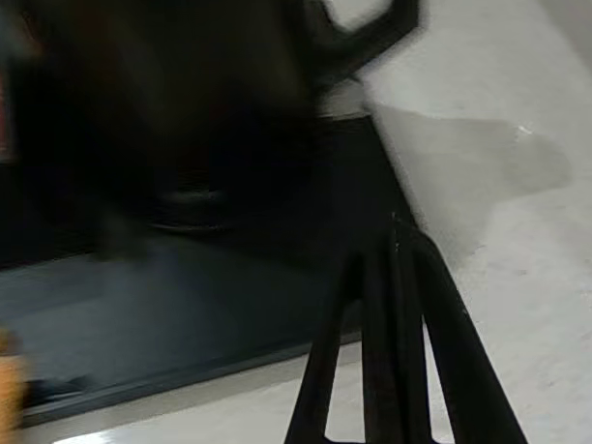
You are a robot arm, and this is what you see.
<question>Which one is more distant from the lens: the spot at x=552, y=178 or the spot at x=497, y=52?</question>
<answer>The spot at x=497, y=52</answer>
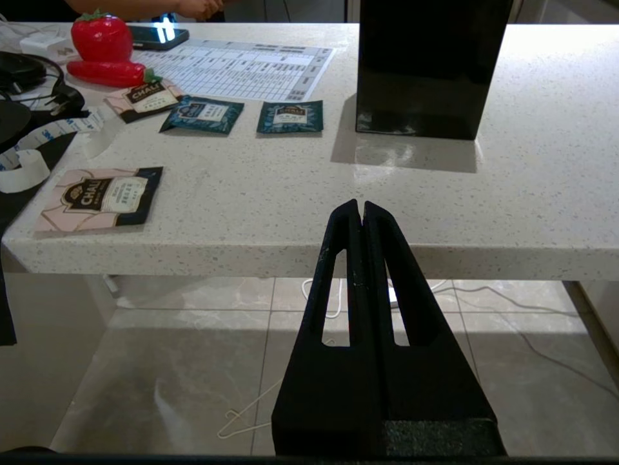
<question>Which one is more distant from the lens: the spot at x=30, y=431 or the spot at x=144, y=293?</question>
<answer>The spot at x=144, y=293</answer>
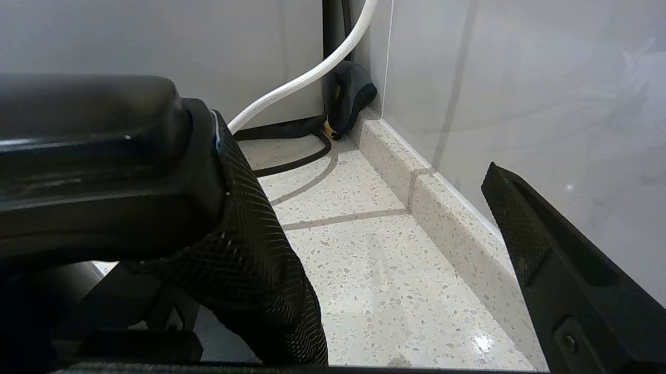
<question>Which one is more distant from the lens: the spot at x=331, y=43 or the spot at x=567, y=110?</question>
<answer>The spot at x=331, y=43</answer>
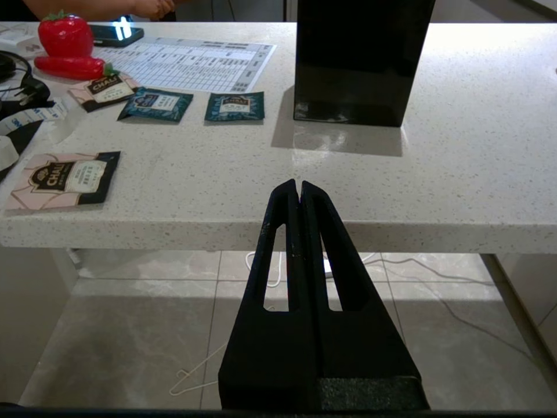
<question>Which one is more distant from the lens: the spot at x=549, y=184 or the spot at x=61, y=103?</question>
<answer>The spot at x=61, y=103</answer>
